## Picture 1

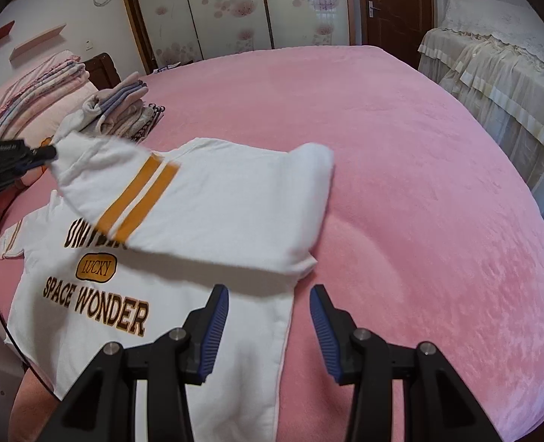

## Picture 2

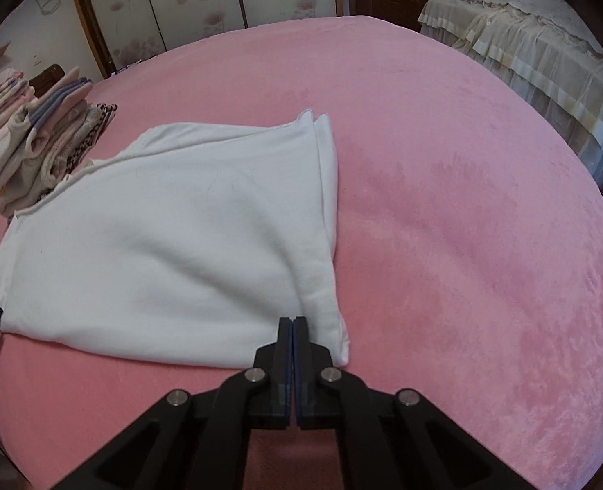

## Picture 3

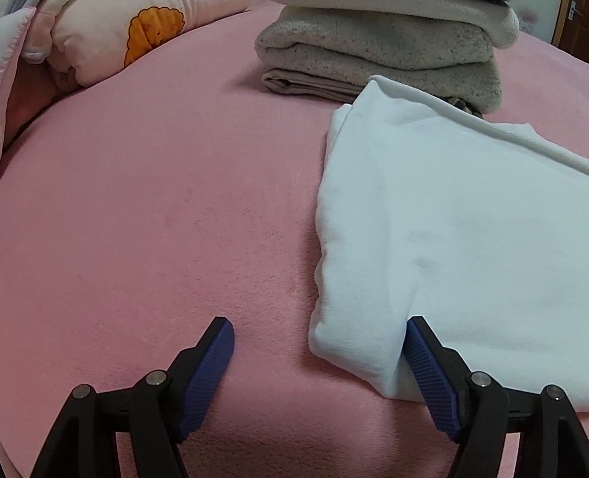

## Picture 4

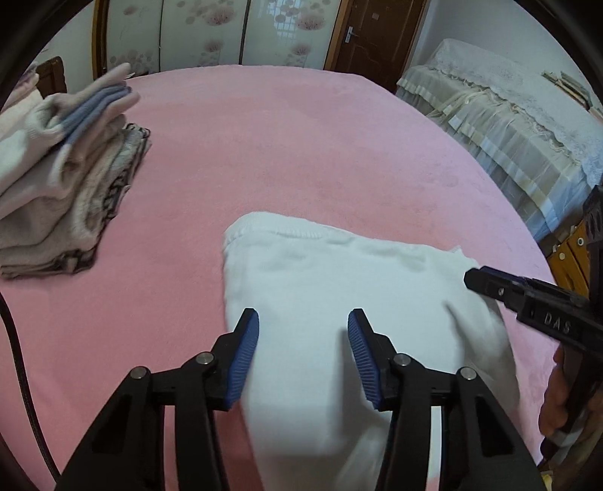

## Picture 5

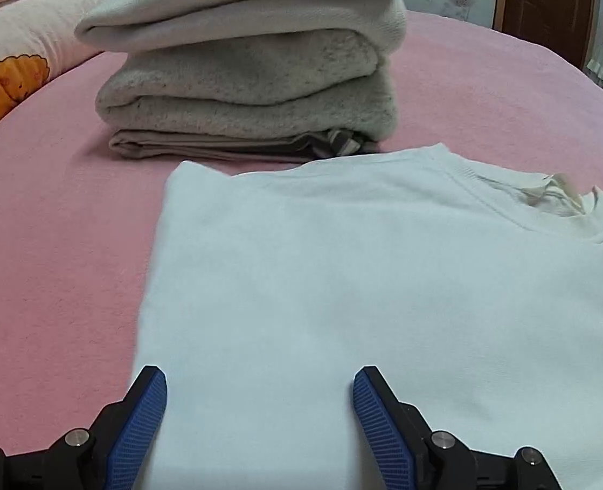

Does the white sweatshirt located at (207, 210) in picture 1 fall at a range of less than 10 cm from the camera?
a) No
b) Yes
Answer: a)
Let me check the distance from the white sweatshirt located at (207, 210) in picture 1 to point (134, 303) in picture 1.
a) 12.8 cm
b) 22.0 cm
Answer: a)
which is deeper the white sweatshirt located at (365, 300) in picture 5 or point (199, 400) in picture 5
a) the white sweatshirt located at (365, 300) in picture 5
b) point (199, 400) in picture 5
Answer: a)
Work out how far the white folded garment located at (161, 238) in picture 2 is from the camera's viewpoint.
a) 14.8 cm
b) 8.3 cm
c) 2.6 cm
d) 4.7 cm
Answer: a)
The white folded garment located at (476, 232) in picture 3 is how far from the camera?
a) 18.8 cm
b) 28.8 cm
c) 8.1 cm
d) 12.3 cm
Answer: d)
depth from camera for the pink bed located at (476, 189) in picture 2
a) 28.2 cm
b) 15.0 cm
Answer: b)
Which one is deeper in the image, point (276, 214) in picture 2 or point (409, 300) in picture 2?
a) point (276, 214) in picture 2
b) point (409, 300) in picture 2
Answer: a)
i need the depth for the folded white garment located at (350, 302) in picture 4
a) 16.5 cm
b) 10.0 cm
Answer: a)
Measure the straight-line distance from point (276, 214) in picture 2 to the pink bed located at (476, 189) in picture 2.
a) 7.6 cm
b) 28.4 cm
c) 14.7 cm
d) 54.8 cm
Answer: c)
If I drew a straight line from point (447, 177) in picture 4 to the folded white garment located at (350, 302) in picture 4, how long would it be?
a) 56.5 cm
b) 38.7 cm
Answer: b)
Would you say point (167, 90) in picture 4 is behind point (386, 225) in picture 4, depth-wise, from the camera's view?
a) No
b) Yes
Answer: b)
